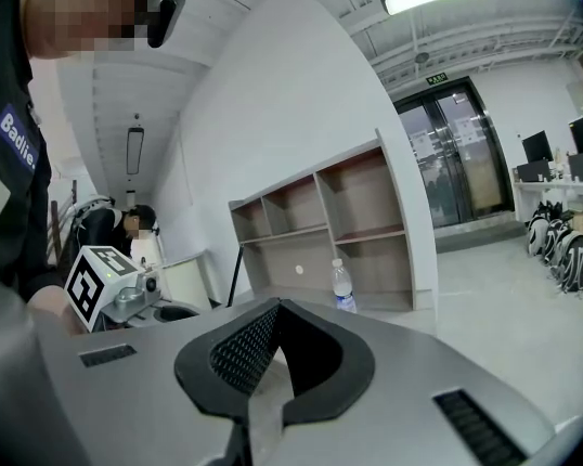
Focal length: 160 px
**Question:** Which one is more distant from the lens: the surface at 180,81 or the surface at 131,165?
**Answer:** the surface at 131,165

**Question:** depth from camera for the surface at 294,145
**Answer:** 724 millimeters

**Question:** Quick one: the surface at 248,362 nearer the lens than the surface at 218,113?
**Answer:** yes

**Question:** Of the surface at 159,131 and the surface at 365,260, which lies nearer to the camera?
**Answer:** the surface at 365,260

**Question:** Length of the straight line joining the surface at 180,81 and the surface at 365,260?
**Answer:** 2349 millimeters

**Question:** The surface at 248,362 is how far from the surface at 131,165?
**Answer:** 2980 millimeters

